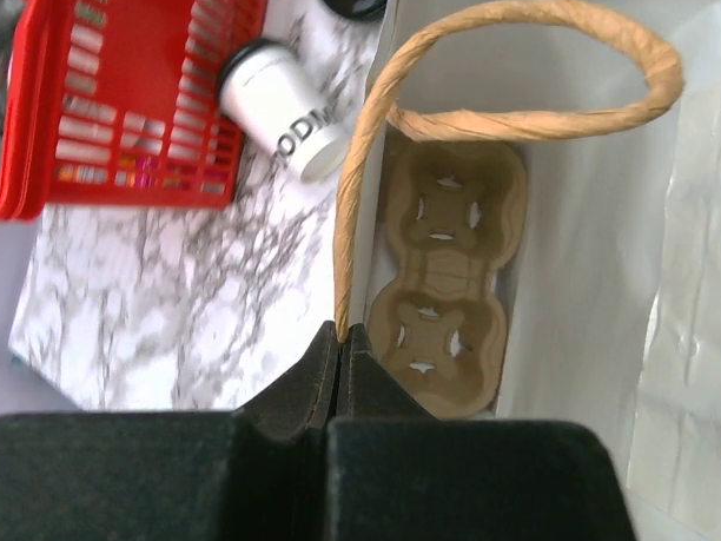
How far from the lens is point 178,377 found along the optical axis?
546 millimetres

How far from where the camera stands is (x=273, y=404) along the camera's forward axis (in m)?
0.081

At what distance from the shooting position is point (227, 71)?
0.405 meters

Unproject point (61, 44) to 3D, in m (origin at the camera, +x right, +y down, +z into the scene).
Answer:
(-0.187, -0.142, 0.289)

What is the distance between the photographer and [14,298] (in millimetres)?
681

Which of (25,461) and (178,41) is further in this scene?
(178,41)

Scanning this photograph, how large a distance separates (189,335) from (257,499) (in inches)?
21.00

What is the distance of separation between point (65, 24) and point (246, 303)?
0.967 ft

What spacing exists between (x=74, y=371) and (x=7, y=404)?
0.106 meters

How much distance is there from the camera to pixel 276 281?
489 millimetres

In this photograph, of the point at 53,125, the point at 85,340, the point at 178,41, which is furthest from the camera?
the point at 85,340

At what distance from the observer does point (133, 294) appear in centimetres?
57.8

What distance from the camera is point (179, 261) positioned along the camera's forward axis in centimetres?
54.6

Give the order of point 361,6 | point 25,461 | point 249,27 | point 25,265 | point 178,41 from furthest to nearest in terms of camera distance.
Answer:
point 25,265 > point 249,27 > point 361,6 > point 178,41 > point 25,461

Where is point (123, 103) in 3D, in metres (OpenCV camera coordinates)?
(-0.180, -0.127, 0.349)

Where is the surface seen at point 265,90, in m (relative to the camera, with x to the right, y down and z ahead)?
(-0.082, -0.157, 0.401)

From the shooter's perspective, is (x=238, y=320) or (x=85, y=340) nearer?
(x=238, y=320)

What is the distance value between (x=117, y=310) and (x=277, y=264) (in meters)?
0.253

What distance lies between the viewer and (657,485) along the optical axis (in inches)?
13.34

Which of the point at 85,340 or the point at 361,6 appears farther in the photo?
the point at 85,340

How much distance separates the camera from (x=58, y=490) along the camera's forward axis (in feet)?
0.101

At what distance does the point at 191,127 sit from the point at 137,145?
0.202 feet

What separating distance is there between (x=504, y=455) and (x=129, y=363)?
63.6 centimetres
